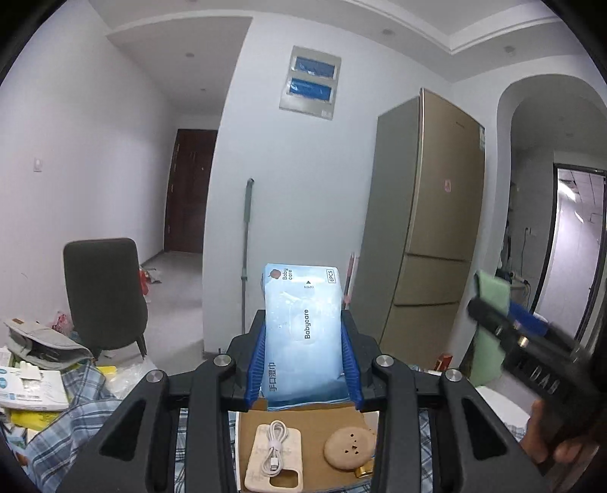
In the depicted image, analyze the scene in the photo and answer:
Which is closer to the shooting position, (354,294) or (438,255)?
(438,255)

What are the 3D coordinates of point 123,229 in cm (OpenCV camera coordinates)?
(-208.8, -31.3, 210.1)

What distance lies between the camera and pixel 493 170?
1.10 metres

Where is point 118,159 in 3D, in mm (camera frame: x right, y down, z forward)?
(-1930, -1015, 1706)

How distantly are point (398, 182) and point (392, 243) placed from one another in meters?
0.32

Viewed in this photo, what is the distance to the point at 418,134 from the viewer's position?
879 mm

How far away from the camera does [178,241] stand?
361.5 cm

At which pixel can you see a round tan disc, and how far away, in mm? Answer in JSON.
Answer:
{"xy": [349, 448], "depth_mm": 263}

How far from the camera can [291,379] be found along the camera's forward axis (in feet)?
0.30

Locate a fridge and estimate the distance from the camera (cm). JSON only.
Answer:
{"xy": [429, 235], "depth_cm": 97.1}

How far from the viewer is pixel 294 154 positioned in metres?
1.24

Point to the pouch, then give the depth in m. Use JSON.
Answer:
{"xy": [487, 361], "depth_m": 0.131}

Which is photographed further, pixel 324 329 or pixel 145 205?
pixel 145 205

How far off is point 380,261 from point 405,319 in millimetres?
333

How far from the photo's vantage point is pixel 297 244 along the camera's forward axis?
4.491 feet

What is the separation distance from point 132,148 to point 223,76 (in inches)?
51.88

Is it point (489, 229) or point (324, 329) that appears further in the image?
point (489, 229)

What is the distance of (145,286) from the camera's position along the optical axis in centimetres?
204.8

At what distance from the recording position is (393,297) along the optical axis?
1.05 meters

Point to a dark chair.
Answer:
(103, 292)

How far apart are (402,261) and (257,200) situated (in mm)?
828

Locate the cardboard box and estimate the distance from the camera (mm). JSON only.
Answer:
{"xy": [243, 436], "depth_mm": 283}

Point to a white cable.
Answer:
[273, 455]
